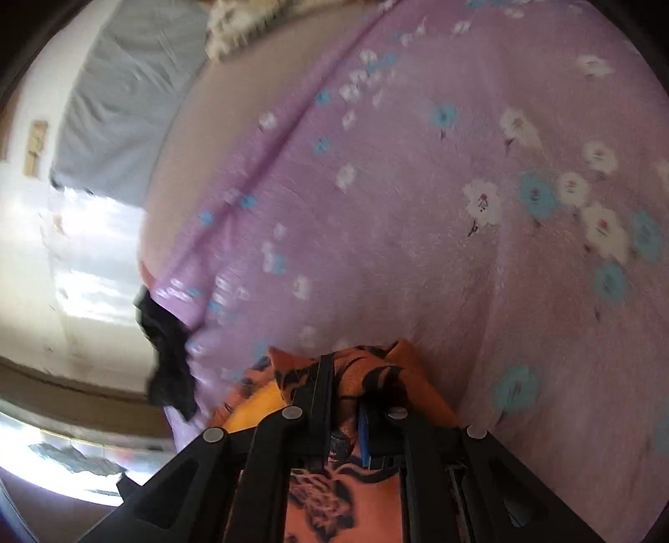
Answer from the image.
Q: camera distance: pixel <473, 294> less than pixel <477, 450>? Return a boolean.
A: False
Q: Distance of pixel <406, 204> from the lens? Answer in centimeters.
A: 13.9 cm
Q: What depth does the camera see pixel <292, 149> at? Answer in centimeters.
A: 25.5 cm
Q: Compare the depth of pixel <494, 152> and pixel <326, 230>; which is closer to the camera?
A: Pixel <494, 152>
